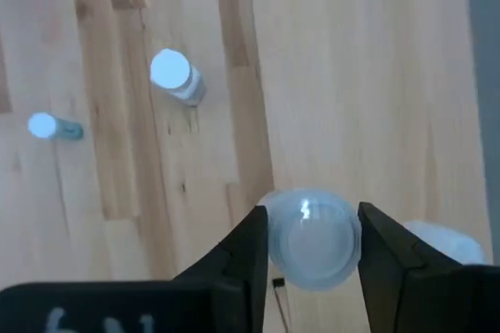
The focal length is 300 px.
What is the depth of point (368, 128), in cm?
26.2
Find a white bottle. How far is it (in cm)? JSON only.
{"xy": [312, 241], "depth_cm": 9.5}
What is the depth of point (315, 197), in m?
0.10
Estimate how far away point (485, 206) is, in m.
0.28
